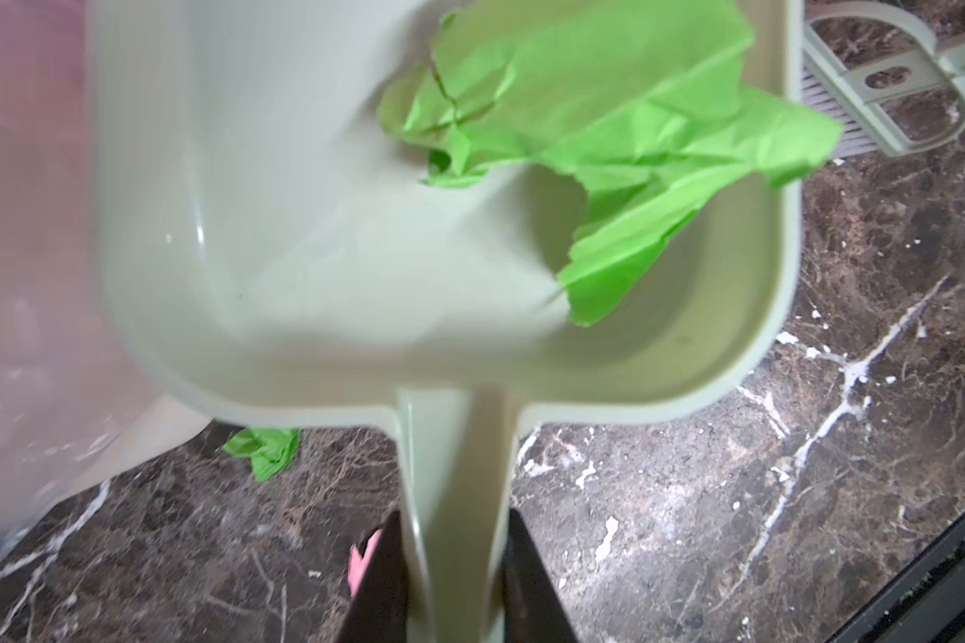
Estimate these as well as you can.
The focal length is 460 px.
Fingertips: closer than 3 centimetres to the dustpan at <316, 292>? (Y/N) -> N
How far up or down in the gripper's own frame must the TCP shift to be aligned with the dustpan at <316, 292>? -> up 4.4 centimetres
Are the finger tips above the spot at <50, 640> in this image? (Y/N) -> Y
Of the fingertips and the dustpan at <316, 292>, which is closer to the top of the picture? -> the dustpan at <316, 292>
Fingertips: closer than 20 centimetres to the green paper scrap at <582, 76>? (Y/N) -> Y
